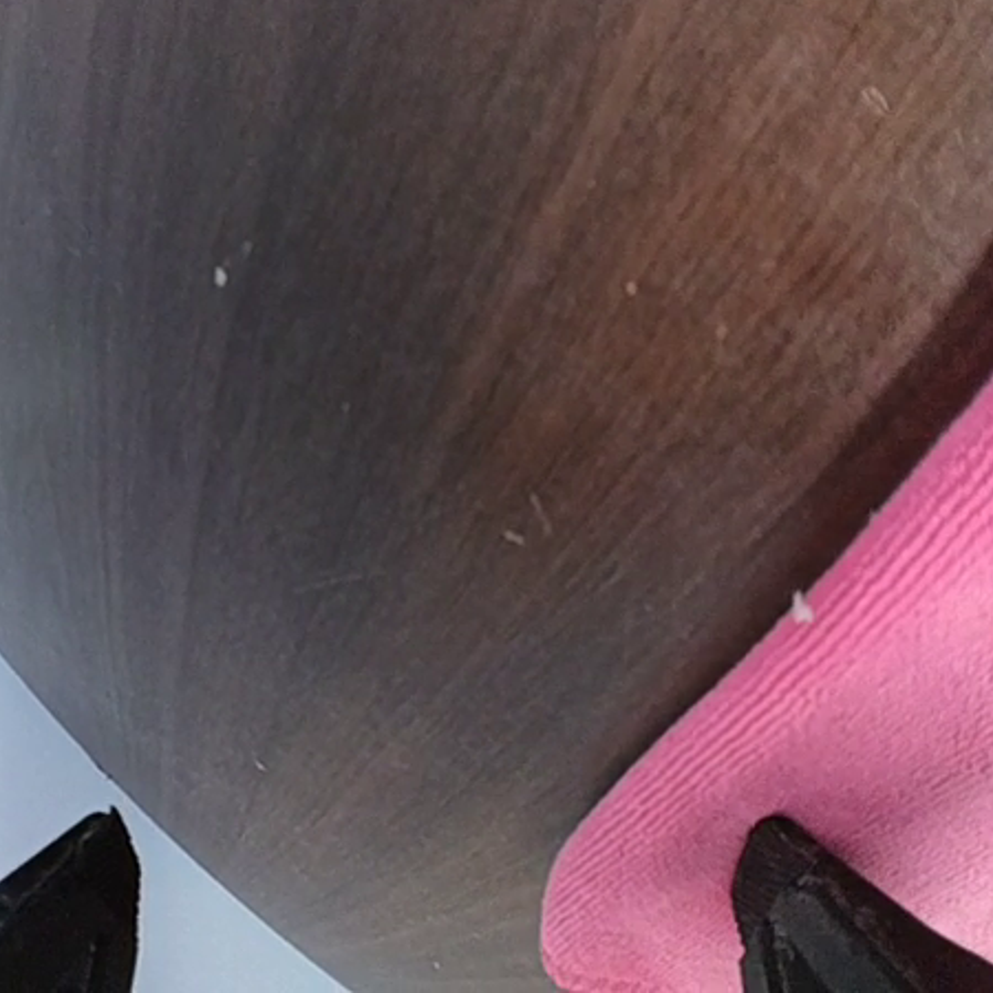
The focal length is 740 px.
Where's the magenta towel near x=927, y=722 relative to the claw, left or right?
right
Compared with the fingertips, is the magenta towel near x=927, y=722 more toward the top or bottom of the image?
top
